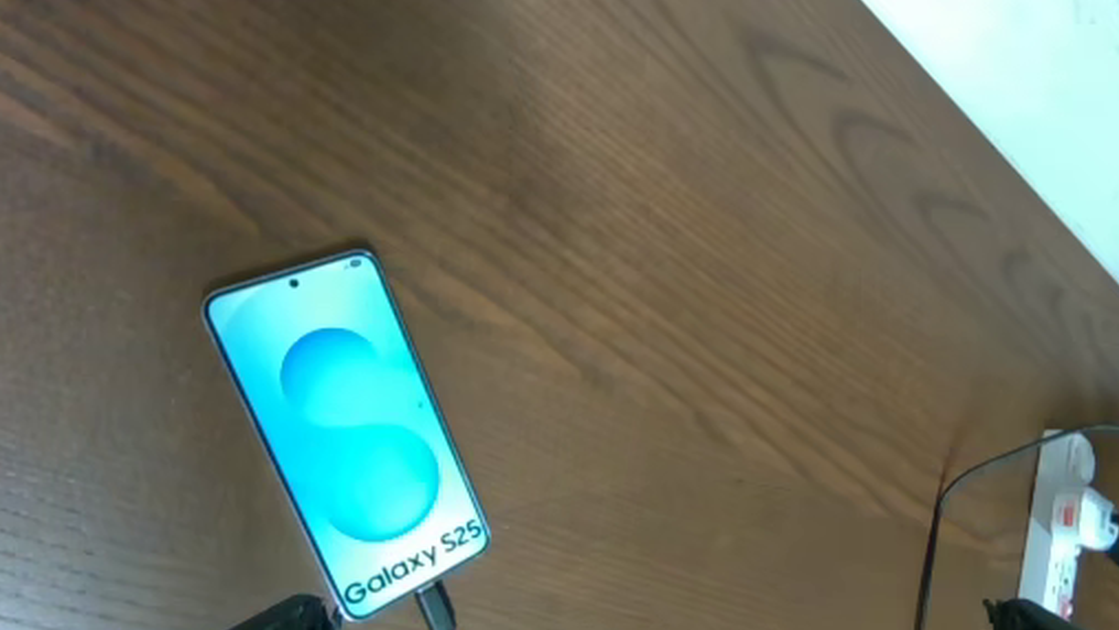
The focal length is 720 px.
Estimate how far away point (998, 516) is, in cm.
62.6
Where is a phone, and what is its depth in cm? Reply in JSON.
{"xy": [305, 322], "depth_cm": 28.9}
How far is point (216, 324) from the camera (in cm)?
27.2
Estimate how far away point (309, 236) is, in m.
0.298
